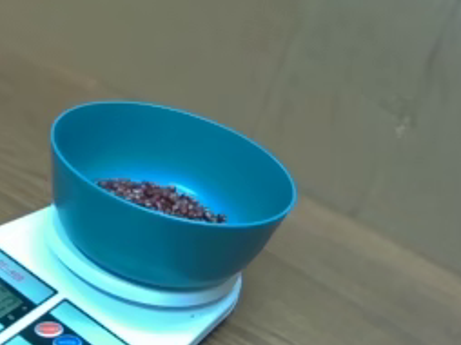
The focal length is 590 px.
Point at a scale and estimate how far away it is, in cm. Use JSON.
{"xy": [73, 333], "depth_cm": 33.9}
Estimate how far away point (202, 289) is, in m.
0.371
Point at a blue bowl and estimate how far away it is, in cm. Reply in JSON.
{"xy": [118, 140], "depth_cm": 45.9}
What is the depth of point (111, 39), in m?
0.794
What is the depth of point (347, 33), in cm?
61.7
